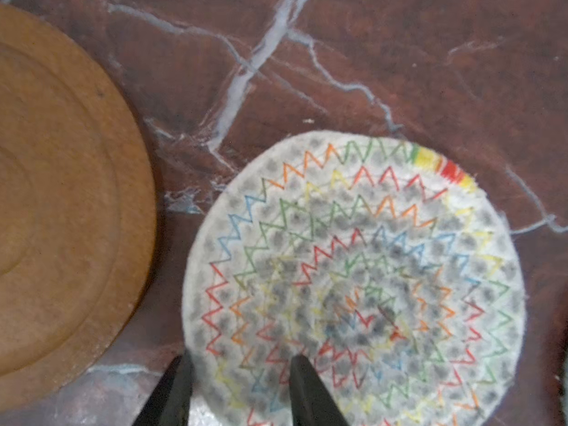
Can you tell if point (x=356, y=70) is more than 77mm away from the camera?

Yes.

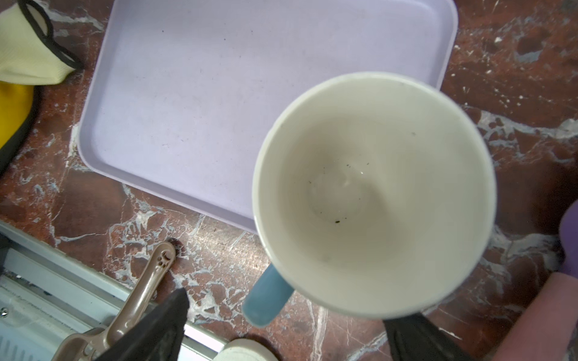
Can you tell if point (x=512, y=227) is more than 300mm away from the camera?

No.

